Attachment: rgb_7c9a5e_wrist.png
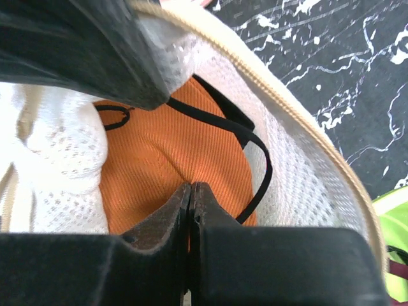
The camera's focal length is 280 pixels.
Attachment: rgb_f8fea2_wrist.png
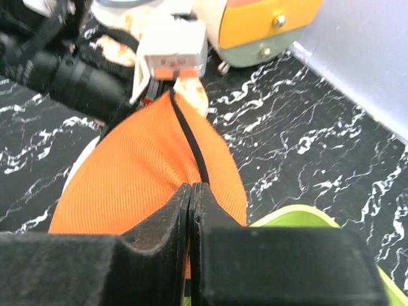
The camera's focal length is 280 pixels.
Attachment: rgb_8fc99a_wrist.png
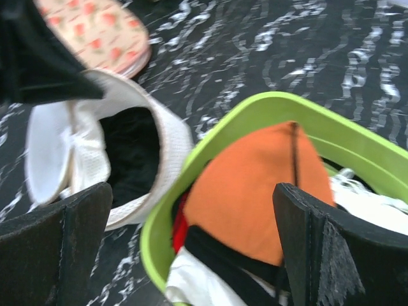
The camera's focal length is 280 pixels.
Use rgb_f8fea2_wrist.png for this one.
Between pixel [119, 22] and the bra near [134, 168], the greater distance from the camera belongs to pixel [119, 22].
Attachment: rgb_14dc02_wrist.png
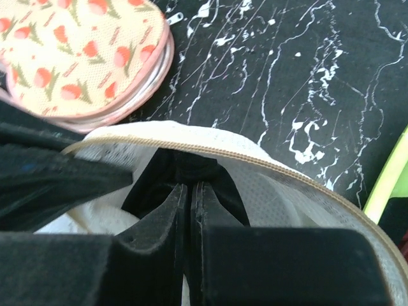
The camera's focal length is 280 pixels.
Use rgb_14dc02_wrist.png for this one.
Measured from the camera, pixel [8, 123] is 89 mm away.
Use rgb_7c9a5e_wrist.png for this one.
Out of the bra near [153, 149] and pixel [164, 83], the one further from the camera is the bra near [153, 149].
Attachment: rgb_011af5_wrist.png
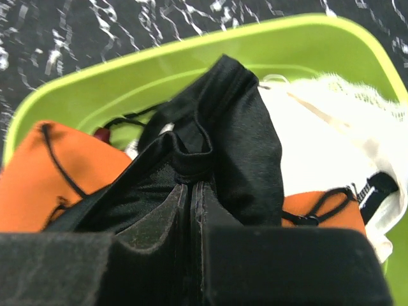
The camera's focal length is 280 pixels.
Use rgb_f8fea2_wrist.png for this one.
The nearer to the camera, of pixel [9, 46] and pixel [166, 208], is pixel [166, 208].
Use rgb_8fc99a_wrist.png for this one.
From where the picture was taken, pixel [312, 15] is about 492 mm away.
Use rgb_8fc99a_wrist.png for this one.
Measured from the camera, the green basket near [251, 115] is 366 mm away.
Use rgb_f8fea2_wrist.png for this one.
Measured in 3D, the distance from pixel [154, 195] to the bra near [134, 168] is 17 mm.
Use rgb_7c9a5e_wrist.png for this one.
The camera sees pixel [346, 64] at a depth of 271 mm.
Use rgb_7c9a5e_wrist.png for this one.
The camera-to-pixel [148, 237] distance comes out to 74 mm.
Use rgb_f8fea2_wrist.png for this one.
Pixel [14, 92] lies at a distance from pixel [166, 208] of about 571 mm.
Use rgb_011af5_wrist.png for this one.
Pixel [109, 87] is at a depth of 283 mm.
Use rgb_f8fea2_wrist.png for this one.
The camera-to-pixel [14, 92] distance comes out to 531 mm.
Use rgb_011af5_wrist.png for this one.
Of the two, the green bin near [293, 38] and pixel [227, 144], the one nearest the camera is pixel [227, 144].
